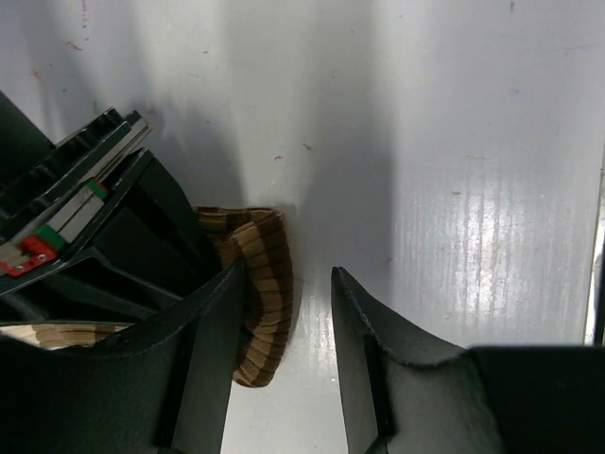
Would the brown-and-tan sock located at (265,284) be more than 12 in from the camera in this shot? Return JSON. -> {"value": false}
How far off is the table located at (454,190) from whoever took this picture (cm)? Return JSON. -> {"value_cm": 14.6}
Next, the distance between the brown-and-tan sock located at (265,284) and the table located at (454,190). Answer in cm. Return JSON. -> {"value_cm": 8.6}
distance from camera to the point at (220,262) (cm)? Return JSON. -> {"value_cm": 16.1}
